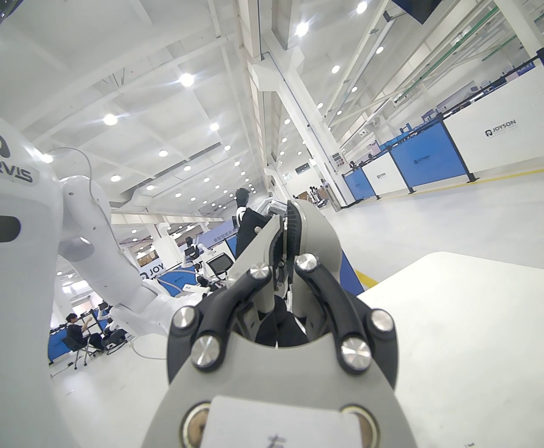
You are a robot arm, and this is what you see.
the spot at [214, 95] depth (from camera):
4.13 m
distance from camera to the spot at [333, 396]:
0.05 m
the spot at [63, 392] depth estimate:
2.87 m
